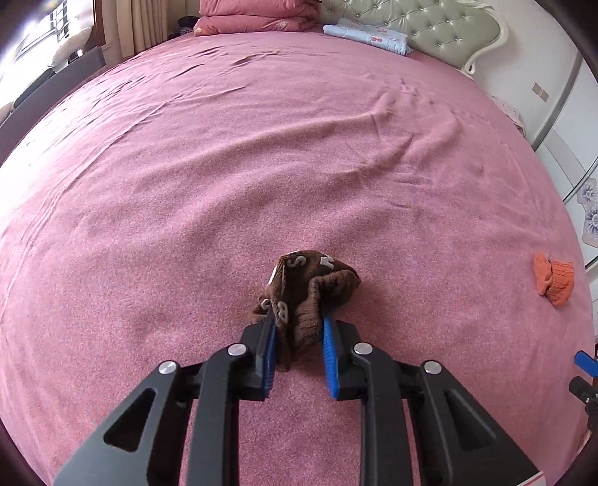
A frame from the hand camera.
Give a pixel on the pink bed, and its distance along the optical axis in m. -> 262,157, 0.19 metres
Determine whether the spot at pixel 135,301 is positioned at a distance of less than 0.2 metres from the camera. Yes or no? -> yes
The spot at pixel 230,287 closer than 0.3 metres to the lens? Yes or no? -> yes
